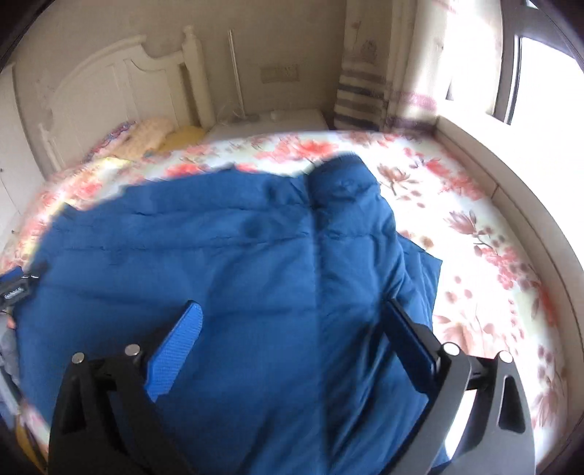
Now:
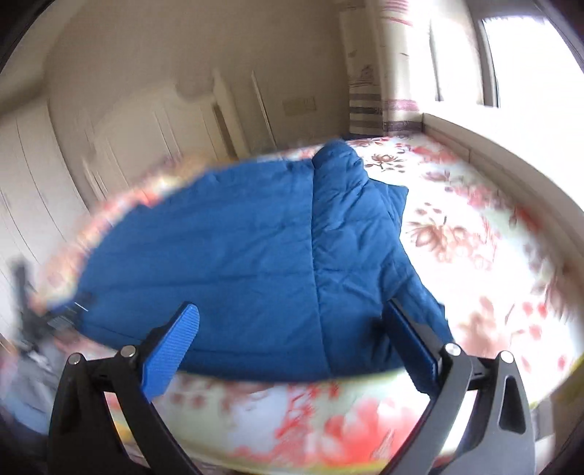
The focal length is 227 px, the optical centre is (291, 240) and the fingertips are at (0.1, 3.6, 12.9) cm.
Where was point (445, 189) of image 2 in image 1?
[474, 250]
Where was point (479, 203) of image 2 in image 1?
[508, 278]
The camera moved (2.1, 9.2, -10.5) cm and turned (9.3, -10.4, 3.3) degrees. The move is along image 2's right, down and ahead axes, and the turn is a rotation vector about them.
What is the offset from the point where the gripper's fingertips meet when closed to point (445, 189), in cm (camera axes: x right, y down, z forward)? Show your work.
Same point in image 1: (474, 250)
Lens distortion: too large to triangulate
Estimated depth ~ 24.8 cm
Right of the camera ~ 20.7 cm
Down from the camera ~ -6.9 cm
Offset = (right, down, depth) - fingertips = (20.7, -6.9, 24.8) - (0.1, 3.6, 12.9) = (20.6, -10.5, 11.9) cm
Between the fingers? no
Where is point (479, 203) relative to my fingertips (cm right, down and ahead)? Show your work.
Same point in image 1: (508, 278)
Lens distortion: too large to triangulate
Estimated depth ~ 20.5 cm
Right of the camera ~ 23.1 cm
Down from the camera ~ -4.6 cm
Offset = (right, down, depth) - fingertips = (23.1, -4.6, 20.5) - (0.1, 3.6, 12.9) = (23.0, -8.2, 7.6) cm
Between the fingers? no
